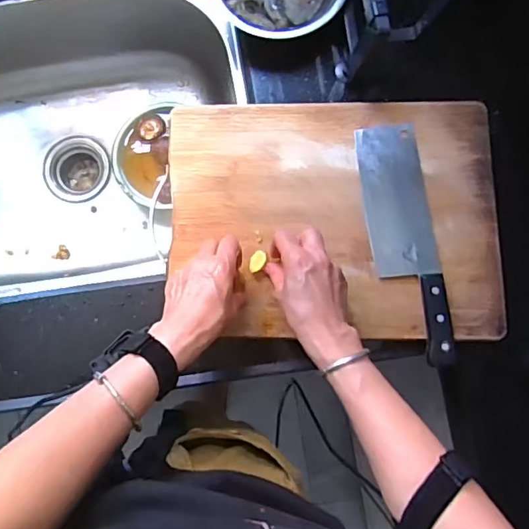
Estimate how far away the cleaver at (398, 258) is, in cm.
54.5
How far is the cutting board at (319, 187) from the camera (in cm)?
56.3
